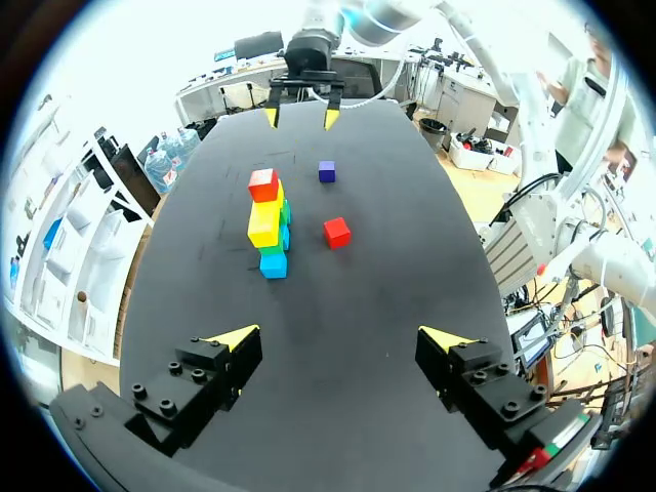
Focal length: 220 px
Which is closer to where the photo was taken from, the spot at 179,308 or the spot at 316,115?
The spot at 179,308
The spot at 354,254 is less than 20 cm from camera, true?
No
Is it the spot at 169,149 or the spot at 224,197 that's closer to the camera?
The spot at 224,197
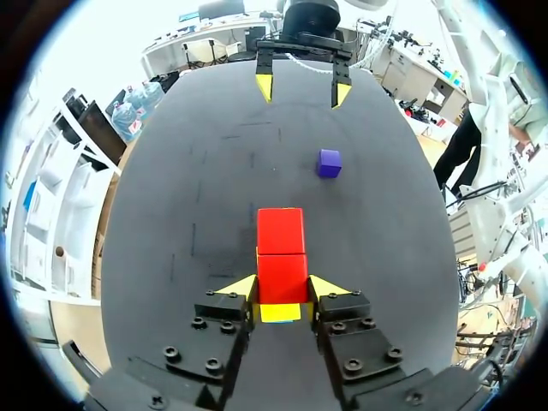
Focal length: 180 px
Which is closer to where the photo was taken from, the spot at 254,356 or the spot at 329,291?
The spot at 329,291
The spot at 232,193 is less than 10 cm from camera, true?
No
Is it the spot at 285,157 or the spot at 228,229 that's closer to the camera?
The spot at 228,229
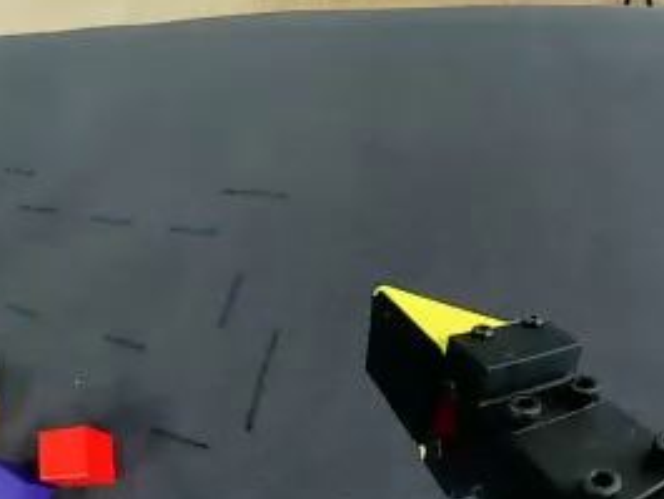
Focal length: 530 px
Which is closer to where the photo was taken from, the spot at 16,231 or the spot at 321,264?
The spot at 321,264
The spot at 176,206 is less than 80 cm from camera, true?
Yes
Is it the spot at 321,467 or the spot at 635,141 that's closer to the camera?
The spot at 321,467
